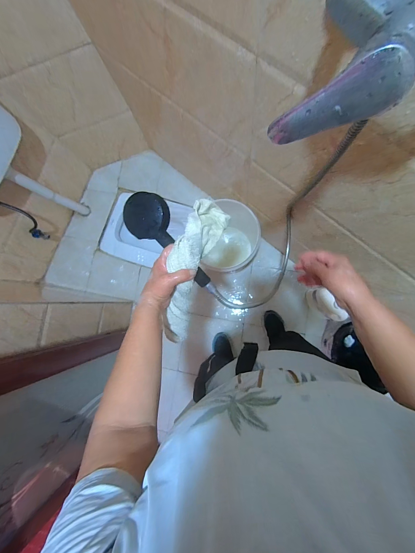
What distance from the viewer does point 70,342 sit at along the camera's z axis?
33.28 inches

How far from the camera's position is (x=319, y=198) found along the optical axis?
0.60 m

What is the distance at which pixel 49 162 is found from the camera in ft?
3.65

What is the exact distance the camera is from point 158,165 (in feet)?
4.40

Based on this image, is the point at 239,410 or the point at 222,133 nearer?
the point at 239,410

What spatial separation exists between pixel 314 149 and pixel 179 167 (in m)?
0.95

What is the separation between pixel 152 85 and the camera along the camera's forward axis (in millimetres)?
737

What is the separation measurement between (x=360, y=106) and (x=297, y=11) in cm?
21.7

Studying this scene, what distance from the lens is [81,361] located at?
82.3 cm

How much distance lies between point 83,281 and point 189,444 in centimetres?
133.6

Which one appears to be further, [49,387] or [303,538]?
[49,387]

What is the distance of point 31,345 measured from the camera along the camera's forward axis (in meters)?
0.69

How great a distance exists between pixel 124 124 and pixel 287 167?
0.93m

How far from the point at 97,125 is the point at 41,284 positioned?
0.87m

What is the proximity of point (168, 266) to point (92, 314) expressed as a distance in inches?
26.97

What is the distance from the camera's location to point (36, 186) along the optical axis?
1017 millimetres

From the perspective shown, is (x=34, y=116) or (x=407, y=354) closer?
(x=407, y=354)

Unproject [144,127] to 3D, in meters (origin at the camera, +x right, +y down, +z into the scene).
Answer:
(-0.307, -0.719, 1.164)

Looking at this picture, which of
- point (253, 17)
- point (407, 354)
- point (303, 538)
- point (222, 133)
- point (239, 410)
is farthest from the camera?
point (222, 133)

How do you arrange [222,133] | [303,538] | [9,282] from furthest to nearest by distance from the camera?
[9,282] → [222,133] → [303,538]

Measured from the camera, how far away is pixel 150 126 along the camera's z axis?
1.10 m

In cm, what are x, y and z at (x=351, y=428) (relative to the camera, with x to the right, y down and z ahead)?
(11.2, 11.7, 18.6)

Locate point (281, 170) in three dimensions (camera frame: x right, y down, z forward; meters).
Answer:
(0.192, -0.273, 0.621)
